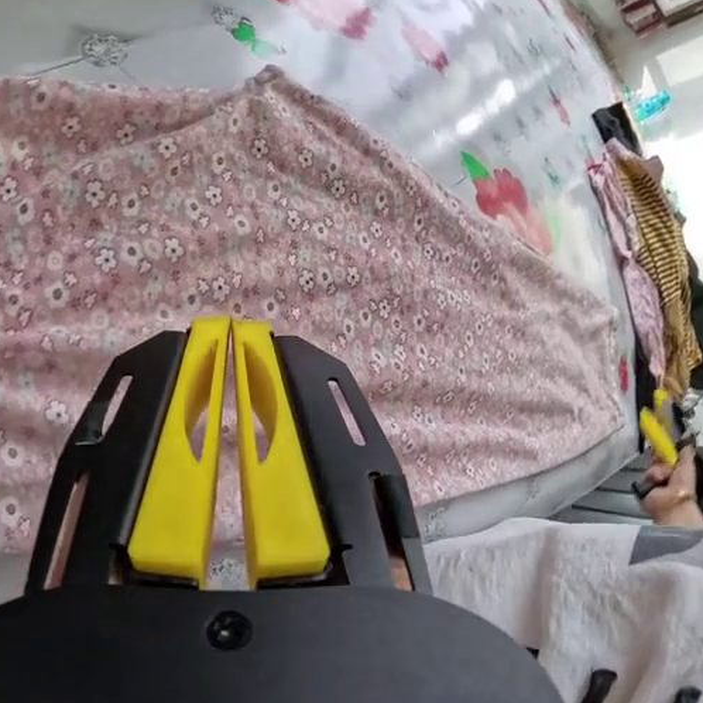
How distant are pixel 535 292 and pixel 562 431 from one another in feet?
0.630

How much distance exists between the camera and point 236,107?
0.246m

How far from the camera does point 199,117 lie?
23.0cm

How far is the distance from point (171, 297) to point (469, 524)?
0.362m

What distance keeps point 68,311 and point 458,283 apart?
0.341m

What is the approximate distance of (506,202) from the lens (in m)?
0.509

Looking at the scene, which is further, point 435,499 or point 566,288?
point 566,288

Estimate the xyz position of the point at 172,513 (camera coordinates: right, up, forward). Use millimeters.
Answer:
(-31, -30, 64)

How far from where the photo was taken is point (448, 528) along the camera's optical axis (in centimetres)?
37.2

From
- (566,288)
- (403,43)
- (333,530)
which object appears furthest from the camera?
(566,288)

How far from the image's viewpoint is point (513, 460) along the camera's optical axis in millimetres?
438

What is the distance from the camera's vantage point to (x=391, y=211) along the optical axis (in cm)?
34.3

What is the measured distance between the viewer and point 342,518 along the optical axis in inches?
2.81

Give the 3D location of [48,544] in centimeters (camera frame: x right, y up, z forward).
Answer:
(-5.1, -3.6, 5.2)

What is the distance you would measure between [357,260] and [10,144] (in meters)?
0.260

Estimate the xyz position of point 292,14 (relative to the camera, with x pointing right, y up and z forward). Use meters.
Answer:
(-0.037, 0.346, 0.319)

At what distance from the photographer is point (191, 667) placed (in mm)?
41

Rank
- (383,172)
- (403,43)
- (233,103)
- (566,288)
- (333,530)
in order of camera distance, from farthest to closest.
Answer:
(566,288) → (403,43) → (383,172) → (233,103) → (333,530)

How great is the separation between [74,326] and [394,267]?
0.822 feet

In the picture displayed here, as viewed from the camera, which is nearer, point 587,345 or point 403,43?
point 403,43

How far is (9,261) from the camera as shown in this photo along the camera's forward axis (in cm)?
15.5

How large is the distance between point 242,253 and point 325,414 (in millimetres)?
192

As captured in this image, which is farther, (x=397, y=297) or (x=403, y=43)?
(x=403, y=43)
